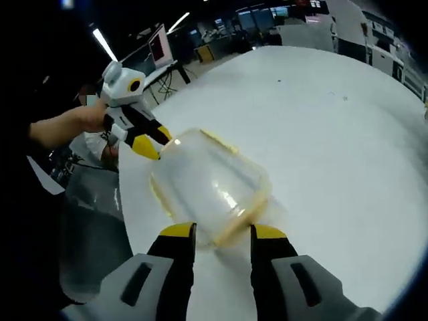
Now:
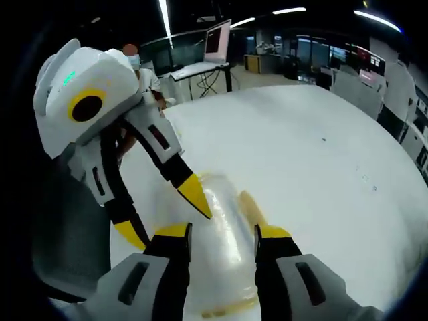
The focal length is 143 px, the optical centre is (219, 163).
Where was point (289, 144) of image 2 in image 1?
[251, 96]
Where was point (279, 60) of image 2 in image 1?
[228, 40]
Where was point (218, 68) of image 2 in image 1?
[170, 69]
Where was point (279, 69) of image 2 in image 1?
[231, 48]
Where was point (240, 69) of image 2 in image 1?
[195, 64]
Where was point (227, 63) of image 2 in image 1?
[176, 60]
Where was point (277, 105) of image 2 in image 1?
[233, 74]
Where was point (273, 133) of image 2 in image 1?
[235, 95]
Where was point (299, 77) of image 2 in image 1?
[254, 48]
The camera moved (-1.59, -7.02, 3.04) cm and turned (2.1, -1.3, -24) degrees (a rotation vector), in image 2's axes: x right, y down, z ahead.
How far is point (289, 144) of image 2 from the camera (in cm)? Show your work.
Match in image 1: (251, 96)
Lens distortion: too large to triangulate
Estimated depth ~ 33.0 cm
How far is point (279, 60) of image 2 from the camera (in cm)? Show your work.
Match in image 1: (228, 40)
Lens distortion: too large to triangulate
Estimated depth ~ 360.9 cm
